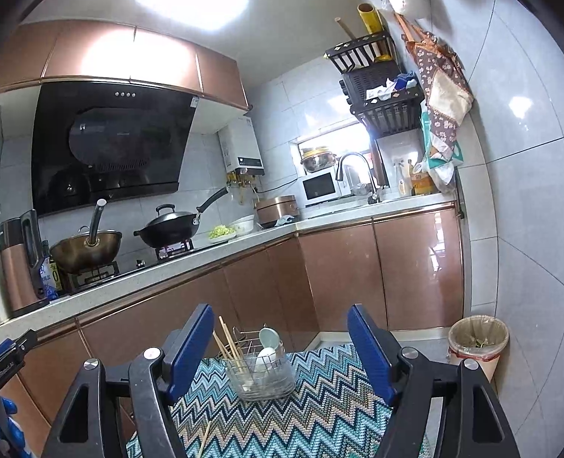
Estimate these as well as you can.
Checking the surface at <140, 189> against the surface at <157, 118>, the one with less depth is the surface at <157, 118>.
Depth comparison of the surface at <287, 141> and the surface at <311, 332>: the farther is the surface at <287, 141>.
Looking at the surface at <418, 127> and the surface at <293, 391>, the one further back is the surface at <418, 127>.
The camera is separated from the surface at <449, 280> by 92.5 cm.
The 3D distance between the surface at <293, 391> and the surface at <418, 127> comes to 171.1 cm.
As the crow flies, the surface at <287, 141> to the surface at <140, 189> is 128.2 cm.
